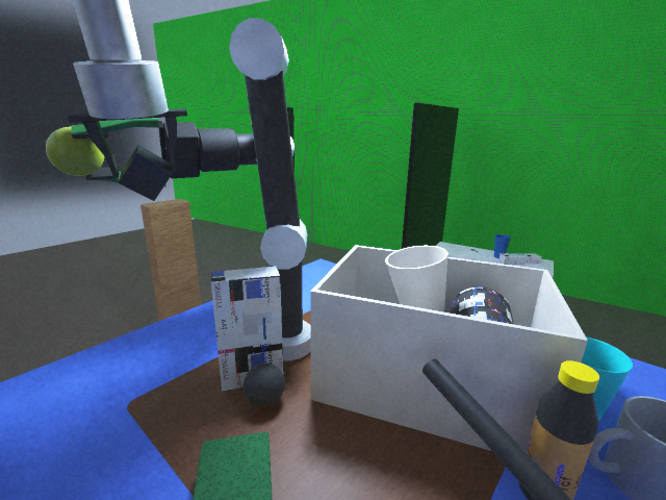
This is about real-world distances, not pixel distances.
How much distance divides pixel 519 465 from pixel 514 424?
0.400ft

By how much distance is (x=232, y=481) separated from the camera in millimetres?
346

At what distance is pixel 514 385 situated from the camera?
1.290ft

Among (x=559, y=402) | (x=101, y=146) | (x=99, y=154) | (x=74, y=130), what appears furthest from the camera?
(x=99, y=154)

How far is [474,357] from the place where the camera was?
15.73 inches

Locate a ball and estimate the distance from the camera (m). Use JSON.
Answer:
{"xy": [263, 384], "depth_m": 0.463}

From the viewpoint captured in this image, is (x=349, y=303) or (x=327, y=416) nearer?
(x=349, y=303)

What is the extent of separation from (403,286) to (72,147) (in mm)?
485

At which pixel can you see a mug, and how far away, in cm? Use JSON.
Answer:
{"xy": [636, 449], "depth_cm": 36.5}

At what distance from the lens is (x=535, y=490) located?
11.23 inches

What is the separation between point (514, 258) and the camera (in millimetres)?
1674

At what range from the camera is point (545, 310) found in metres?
0.489

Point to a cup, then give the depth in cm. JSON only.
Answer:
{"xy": [420, 279], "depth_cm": 47.1}

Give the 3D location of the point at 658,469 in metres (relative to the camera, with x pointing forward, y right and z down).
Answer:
(0.351, 0.322, 0.217)

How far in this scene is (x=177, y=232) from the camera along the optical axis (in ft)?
5.305

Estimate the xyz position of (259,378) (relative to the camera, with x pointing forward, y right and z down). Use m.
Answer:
(0.466, -0.097, 0.169)

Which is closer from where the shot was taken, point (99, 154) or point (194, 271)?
point (99, 154)

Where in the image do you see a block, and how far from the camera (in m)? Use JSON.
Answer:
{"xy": [146, 173], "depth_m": 0.422}

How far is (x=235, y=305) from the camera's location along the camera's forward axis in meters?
0.478

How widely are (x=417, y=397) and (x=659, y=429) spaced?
274mm

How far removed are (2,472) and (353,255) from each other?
50.7 cm
